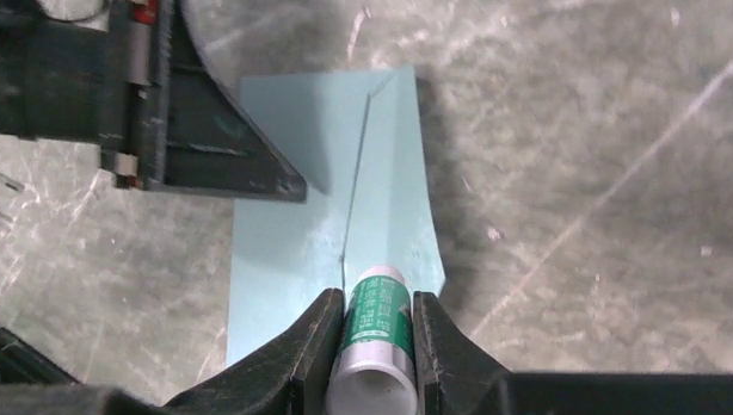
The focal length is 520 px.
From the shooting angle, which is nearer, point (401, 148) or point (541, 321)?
point (541, 321)

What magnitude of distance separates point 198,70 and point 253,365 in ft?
0.697

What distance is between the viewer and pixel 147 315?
380 millimetres

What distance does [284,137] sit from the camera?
32.8 cm

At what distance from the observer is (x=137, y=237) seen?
38.6 centimetres

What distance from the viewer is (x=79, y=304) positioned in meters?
0.415

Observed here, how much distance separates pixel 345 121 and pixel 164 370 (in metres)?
0.222

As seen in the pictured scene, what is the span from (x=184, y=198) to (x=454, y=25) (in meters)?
0.213

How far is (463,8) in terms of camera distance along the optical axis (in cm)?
27.9

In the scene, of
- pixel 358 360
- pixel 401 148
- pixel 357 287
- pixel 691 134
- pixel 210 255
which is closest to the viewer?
pixel 358 360

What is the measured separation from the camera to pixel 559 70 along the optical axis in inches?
10.05

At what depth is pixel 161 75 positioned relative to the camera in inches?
9.94

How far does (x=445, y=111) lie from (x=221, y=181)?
126mm

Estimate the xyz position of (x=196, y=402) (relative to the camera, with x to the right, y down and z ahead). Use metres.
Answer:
(-0.023, 0.027, 0.071)

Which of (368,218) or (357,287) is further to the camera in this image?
(368,218)

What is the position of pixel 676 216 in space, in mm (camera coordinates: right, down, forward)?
(143, 4, 228)

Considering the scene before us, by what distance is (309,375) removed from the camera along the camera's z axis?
9.0cm

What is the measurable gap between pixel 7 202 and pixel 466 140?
1.321ft

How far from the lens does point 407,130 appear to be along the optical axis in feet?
0.931

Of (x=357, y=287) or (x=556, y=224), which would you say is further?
(x=556, y=224)

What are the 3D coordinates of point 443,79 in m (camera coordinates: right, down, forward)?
(0.042, -0.069, 0.283)

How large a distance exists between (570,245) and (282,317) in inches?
6.98

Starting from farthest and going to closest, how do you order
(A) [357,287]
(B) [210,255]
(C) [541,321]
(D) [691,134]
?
(B) [210,255] > (C) [541,321] > (D) [691,134] > (A) [357,287]
